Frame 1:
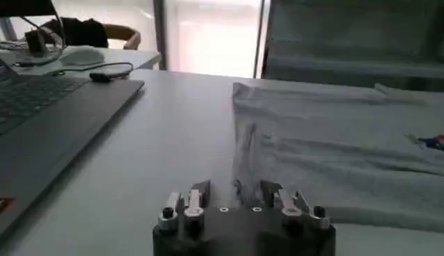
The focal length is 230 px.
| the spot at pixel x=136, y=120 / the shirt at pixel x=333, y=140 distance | 28.7 centimetres |
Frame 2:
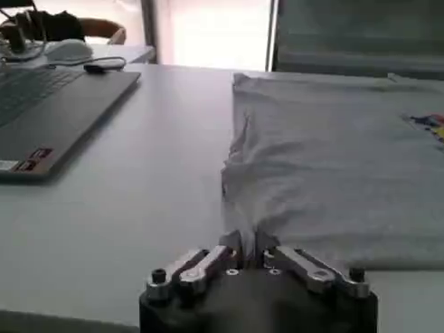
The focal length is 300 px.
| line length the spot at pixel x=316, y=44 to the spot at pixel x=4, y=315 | 122.1 centimetres |
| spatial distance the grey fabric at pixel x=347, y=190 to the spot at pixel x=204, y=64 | 167.9 centimetres |
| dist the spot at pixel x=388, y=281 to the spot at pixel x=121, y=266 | 17.2 centimetres |
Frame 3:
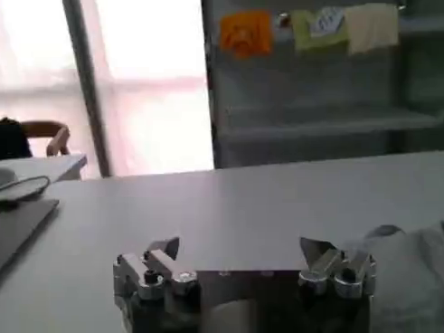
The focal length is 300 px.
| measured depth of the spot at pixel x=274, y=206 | 47.0 centimetres |
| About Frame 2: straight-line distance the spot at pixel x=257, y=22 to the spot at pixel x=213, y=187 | 158.5 centimetres |
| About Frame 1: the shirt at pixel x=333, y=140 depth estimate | 31.8 centimetres |
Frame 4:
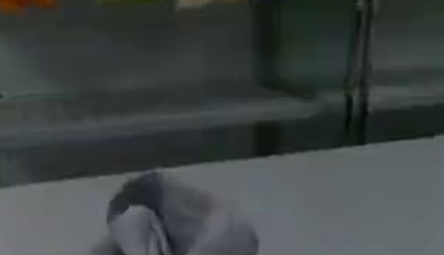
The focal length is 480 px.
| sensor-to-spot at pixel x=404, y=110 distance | 193.1 centimetres |
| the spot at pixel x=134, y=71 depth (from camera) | 152.8 centimetres |
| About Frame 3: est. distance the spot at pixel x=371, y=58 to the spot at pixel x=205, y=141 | 96.0 centimetres |
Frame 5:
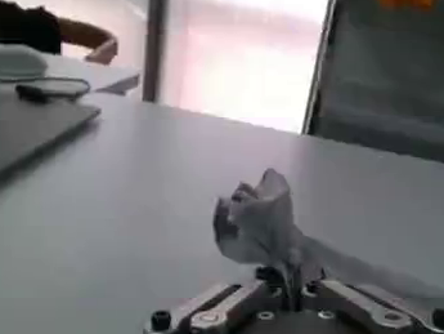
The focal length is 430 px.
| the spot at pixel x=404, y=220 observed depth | 40.1 centimetres |
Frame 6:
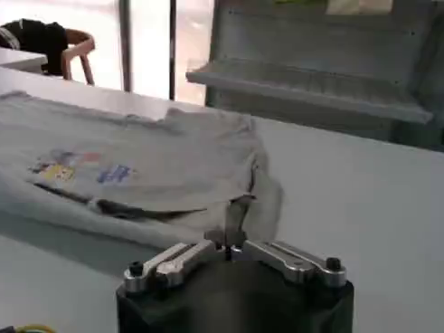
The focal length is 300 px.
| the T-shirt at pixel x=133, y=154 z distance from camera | 43.0 centimetres |
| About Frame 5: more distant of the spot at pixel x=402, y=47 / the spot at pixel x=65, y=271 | the spot at pixel x=402, y=47 |
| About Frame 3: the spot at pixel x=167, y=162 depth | 182.0 centimetres |
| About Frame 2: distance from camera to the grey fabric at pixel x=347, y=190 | 25.9 centimetres |
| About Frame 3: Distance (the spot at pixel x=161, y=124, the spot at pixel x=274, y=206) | 137.9 centimetres |
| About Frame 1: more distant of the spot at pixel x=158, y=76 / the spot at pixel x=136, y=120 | the spot at pixel x=158, y=76 |
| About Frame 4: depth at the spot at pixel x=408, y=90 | 160.2 centimetres |
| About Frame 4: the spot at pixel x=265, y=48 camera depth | 164.5 centimetres |
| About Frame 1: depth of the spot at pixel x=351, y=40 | 130.6 centimetres |
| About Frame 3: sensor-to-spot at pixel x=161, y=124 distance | 174.2 centimetres |
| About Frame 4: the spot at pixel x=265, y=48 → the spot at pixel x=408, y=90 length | 44.9 centimetres |
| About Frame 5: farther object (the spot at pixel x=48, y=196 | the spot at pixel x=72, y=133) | the spot at pixel x=72, y=133 |
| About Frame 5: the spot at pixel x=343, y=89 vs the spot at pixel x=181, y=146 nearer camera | the spot at pixel x=181, y=146 |
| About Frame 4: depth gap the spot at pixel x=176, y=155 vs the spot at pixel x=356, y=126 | 29.2 centimetres |
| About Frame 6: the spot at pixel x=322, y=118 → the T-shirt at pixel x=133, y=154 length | 122.7 centimetres |
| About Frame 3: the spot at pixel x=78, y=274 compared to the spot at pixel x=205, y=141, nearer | the spot at pixel x=78, y=274 |
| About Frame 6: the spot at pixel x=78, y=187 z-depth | 33.4 centimetres |
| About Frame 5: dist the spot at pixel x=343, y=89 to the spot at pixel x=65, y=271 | 120.3 centimetres |
